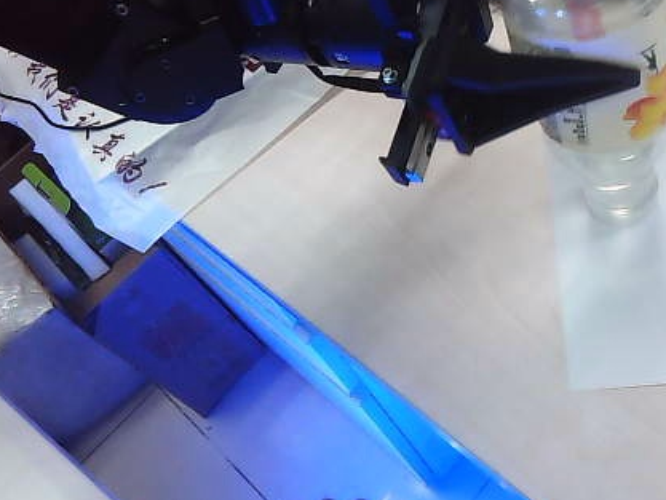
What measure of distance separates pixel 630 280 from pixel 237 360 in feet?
3.495

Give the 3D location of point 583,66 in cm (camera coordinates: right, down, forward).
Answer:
(10.5, -7.7, 29.3)

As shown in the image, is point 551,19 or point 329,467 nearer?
point 551,19

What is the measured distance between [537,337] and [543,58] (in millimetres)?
167

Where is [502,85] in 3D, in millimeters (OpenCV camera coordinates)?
(71, -69, 298)

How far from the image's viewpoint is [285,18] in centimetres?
35.8

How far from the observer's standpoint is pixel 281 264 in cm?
49.1

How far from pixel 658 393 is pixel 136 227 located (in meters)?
0.380

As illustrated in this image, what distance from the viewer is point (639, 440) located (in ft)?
1.143

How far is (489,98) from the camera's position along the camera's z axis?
326 mm

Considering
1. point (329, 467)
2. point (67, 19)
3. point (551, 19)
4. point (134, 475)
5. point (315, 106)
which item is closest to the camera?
point (551, 19)

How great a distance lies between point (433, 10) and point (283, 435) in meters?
1.130

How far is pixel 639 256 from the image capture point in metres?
0.401

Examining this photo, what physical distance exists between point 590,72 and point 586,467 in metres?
0.191

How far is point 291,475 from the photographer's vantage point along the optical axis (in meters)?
1.295

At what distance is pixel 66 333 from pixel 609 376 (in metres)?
1.076

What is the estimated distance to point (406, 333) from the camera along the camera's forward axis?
16.84 inches

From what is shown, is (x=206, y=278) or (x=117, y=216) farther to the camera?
(x=206, y=278)

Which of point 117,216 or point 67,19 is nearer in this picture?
point 67,19

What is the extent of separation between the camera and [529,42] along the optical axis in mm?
300

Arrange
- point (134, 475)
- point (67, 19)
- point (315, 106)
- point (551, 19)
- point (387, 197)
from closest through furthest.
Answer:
1. point (551, 19)
2. point (67, 19)
3. point (387, 197)
4. point (315, 106)
5. point (134, 475)

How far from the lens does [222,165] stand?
0.560 metres

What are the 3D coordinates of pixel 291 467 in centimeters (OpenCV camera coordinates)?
(-7.1, 38.0, 130.3)
